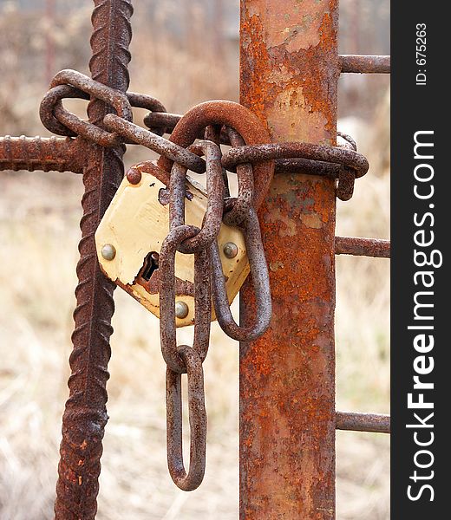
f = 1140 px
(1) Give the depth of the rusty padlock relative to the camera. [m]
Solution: 0.549
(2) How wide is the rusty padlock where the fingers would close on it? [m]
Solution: 0.075
